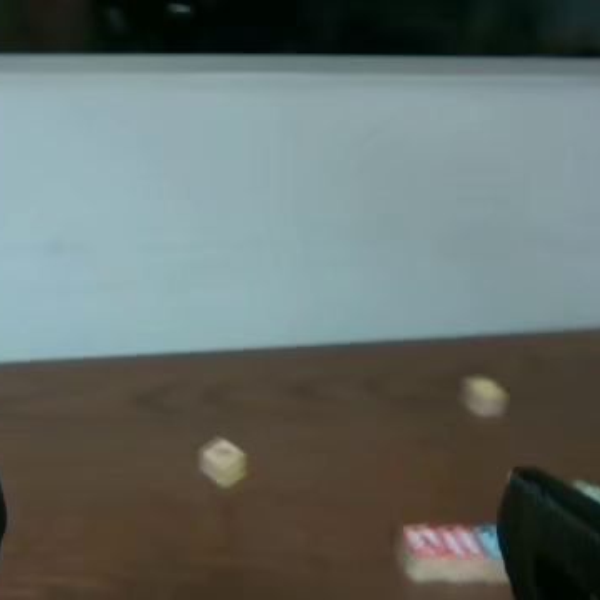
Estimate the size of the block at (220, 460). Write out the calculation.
Actual size ≈ 4.9 cm
Edges: (204, 447), (242, 477)
Size in pixels = sqrt((242 - 204)^2 + (477 - 447)^2) = 48 px
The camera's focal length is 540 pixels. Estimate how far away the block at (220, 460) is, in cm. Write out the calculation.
Distance = focal length * actual size / size in pixels = 540 * 4.9 / 48 = 55.1 cm
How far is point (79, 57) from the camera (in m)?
0.610
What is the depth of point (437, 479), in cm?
55.5
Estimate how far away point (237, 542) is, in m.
0.485
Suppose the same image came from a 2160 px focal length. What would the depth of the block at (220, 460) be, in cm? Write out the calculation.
Distance = focal length * actual size / size in pixels = 2160 * 4.9 / 48 = 220.5 cm
